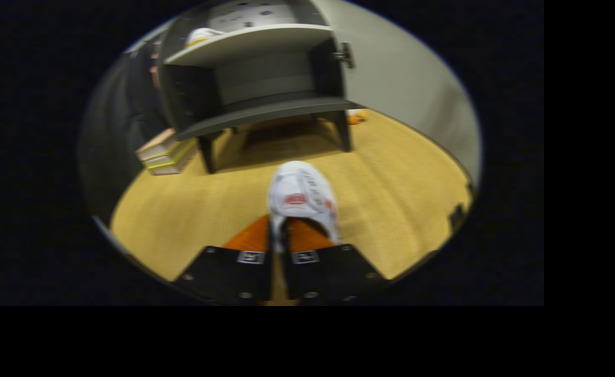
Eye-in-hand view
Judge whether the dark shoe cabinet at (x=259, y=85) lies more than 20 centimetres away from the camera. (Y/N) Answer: Y
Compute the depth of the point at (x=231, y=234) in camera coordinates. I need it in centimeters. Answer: 15.3
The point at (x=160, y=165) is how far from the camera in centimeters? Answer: 30.2
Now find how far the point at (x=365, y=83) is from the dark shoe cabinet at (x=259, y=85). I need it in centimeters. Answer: 32.9
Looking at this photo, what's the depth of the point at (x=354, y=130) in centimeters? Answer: 31.6
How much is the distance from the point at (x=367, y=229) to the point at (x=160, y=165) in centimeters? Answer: 49.2
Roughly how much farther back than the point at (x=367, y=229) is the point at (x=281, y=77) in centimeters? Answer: 23.8
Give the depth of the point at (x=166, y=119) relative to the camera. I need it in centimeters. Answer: 60.4
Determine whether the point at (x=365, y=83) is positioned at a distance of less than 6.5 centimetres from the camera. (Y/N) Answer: N
